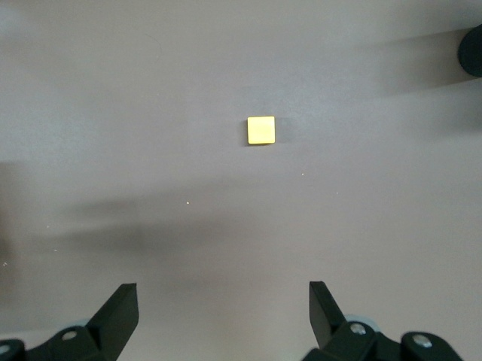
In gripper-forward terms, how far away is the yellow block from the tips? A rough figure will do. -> 16 in.
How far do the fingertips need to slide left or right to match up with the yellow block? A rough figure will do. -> 2 in to the right.
